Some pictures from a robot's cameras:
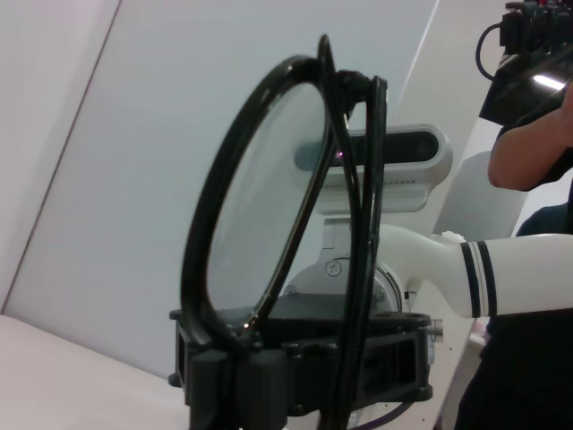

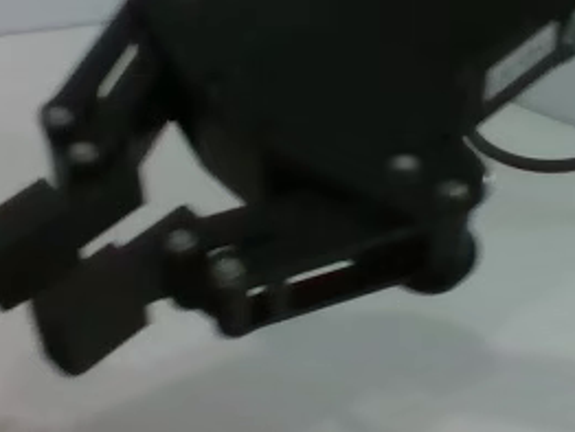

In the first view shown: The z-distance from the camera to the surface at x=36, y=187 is 690 mm.
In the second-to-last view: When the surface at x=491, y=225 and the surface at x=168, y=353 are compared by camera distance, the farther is the surface at x=491, y=225.
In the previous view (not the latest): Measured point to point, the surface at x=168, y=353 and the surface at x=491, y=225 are 1778 mm apart.
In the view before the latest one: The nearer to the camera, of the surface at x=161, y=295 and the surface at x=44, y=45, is the surface at x=44, y=45.
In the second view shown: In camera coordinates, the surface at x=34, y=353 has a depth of 402 mm.
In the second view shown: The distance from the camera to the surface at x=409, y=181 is 249 mm.
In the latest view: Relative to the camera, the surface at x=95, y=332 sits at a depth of 271 mm.
